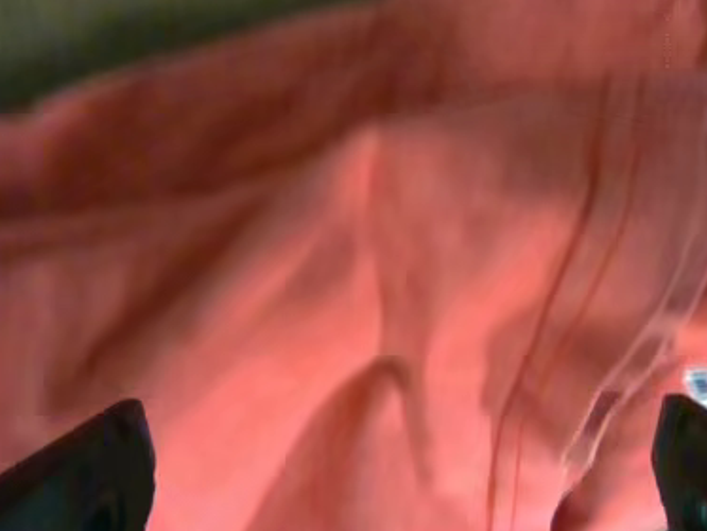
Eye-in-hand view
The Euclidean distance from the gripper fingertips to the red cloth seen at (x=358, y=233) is 7.2 centimetres.
